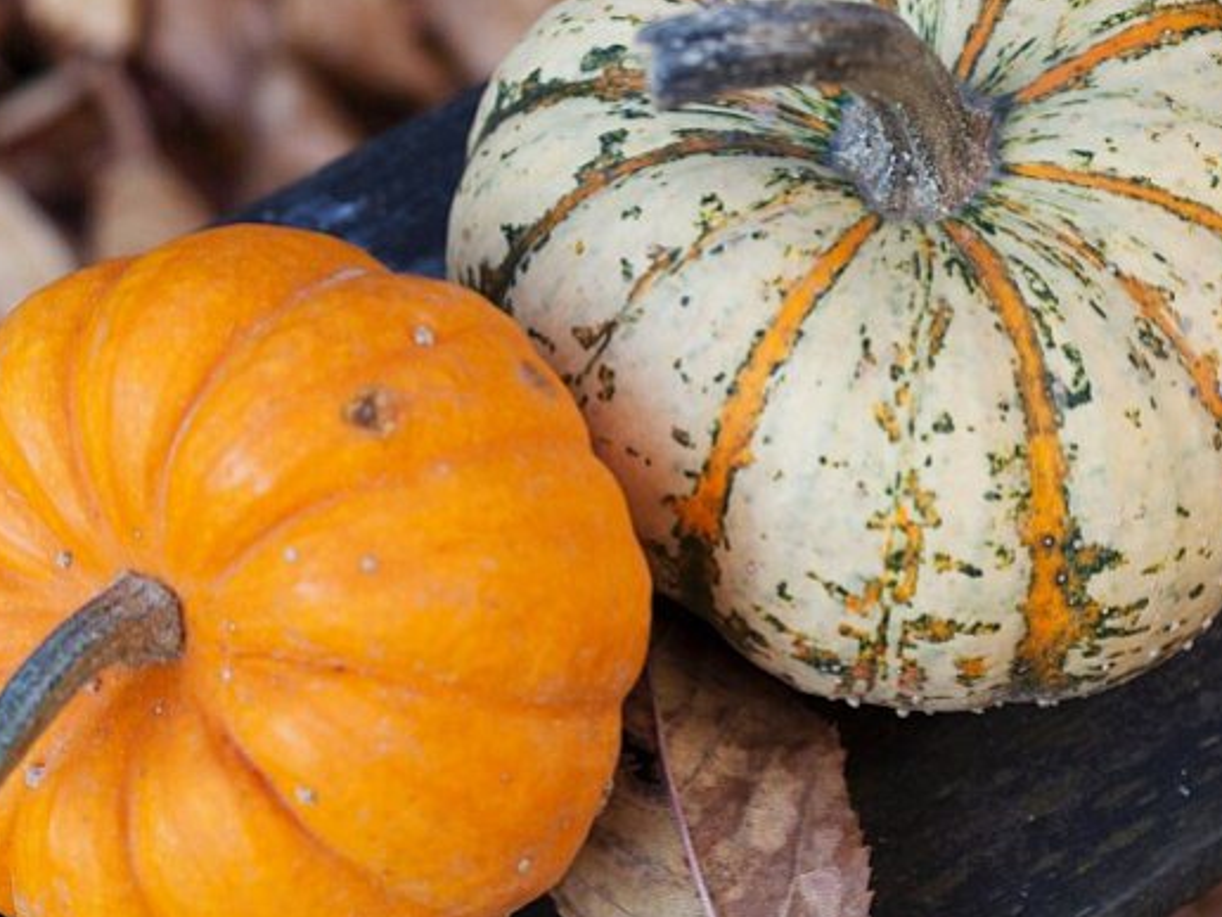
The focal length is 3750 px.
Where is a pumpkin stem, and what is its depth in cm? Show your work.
Position in the image: (877, 81)
Edge pixels: (659, 20), (995, 159)
Size in the image = sqrt((995 - 659)**2 + (159 - 20)**2) = 364 px
Real size ~ 4.4 cm
Depth = focal length * real size / size in the image = 3750 * 4.4 / 364 = 45.3 cm
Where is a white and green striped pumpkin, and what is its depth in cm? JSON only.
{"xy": [934, 271], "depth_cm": 47.1}
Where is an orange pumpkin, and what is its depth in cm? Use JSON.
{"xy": [264, 626], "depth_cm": 44.7}
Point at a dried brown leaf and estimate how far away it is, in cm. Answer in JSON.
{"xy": [744, 877], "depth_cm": 48.9}
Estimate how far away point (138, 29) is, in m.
0.776
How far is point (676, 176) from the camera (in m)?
0.481
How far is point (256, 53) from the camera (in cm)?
77.5
